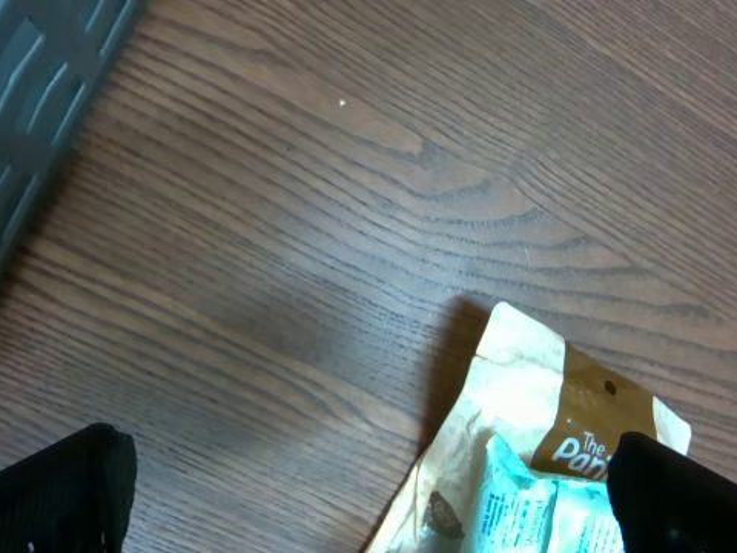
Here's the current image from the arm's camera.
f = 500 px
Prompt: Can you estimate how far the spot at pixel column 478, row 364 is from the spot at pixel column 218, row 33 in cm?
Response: 18.9 centimeters

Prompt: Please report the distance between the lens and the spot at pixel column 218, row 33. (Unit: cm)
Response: 22.6 centimeters

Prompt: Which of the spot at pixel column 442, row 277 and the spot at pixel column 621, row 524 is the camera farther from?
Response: the spot at pixel column 442, row 277

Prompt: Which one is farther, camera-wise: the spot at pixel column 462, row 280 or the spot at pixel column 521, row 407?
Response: the spot at pixel column 462, row 280

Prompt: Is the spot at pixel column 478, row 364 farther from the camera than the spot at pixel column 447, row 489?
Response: no

